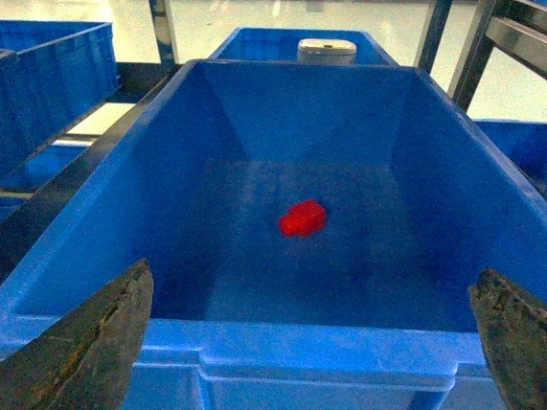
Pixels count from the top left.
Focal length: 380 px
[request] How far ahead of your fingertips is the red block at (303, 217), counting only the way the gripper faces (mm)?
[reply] 331
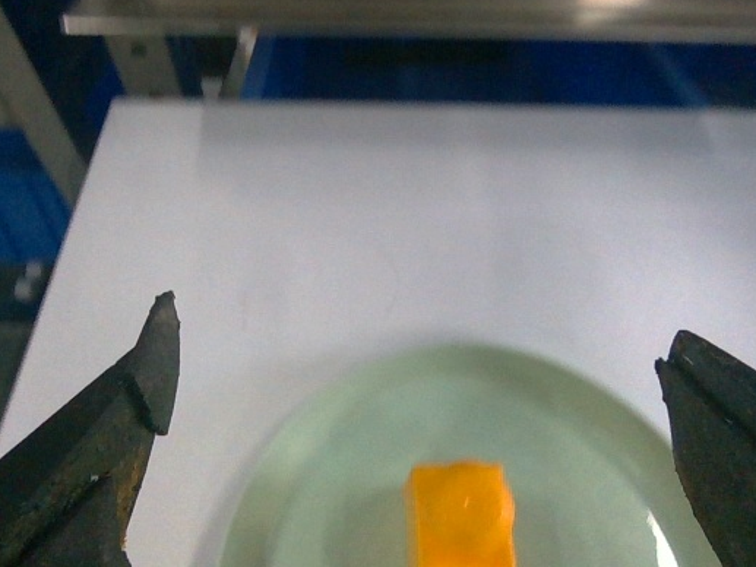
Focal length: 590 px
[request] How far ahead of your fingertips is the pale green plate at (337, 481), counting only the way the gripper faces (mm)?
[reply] 72
